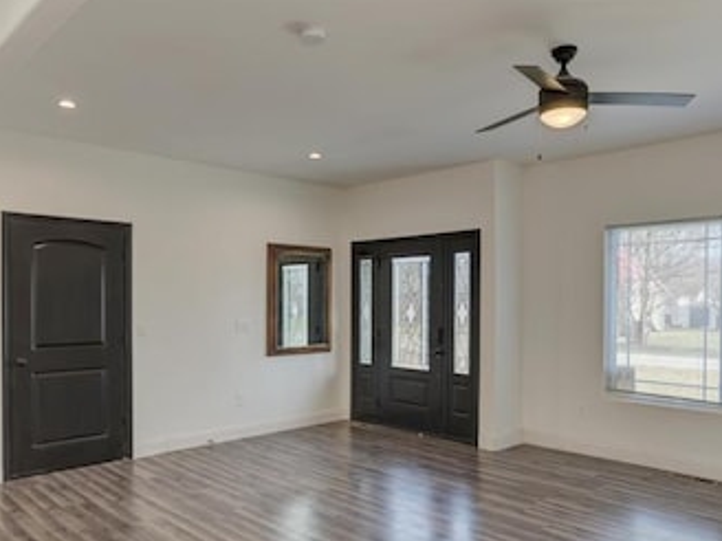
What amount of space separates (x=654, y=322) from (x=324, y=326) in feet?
11.7

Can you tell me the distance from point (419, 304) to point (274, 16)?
4336mm

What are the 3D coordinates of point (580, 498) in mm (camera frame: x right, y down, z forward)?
(1608, 1683, 4616)

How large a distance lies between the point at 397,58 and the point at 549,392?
3.91 metres

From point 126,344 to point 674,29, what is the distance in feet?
15.7

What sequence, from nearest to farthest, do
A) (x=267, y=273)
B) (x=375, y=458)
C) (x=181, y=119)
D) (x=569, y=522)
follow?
(x=569, y=522) < (x=181, y=119) < (x=375, y=458) < (x=267, y=273)

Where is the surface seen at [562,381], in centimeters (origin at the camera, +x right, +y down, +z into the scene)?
(195, 109, 617)

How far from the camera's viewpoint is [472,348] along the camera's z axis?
639 cm

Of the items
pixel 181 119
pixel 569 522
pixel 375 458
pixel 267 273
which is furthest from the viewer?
pixel 267 273

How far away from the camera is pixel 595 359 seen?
5939 millimetres

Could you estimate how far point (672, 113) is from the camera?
4664 millimetres

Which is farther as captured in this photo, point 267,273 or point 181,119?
point 267,273

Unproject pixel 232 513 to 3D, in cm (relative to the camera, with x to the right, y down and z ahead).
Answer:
(-87, 166, 420)

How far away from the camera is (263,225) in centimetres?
688

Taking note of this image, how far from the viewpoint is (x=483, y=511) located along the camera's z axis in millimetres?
4318

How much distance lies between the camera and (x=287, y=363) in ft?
23.2

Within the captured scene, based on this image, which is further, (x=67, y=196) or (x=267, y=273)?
(x=267, y=273)

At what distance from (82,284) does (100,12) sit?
3029 millimetres

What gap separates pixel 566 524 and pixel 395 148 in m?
3.38

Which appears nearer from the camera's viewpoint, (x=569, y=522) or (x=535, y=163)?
(x=569, y=522)

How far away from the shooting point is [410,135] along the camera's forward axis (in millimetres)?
5318

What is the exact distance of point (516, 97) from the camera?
14.3 ft

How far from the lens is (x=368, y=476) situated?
17.0ft
